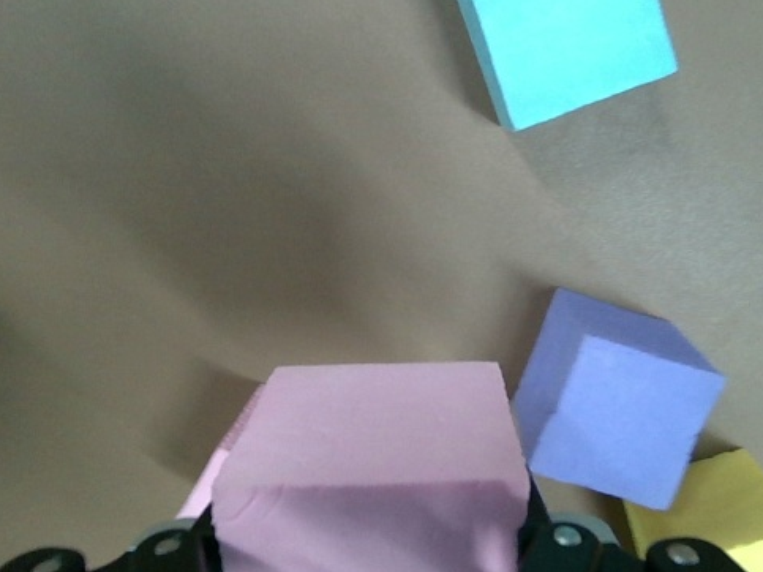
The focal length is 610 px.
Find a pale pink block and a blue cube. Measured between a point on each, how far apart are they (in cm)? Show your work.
Pale pink block: pixel (373, 487), depth ≈ 11.3 cm
Blue cube: pixel (558, 0), depth ≈ 20.4 cm
Offset across the image ≈ 13.9 cm
Depth offset = 20.4 − 11.3 = 9.1 cm
Straight-line distance = √(offset across the image² + depth offset²) = √(13.9² + 9.1²) = 16.6 cm
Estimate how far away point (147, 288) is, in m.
0.292
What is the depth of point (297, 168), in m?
0.277
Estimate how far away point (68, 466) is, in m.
0.315
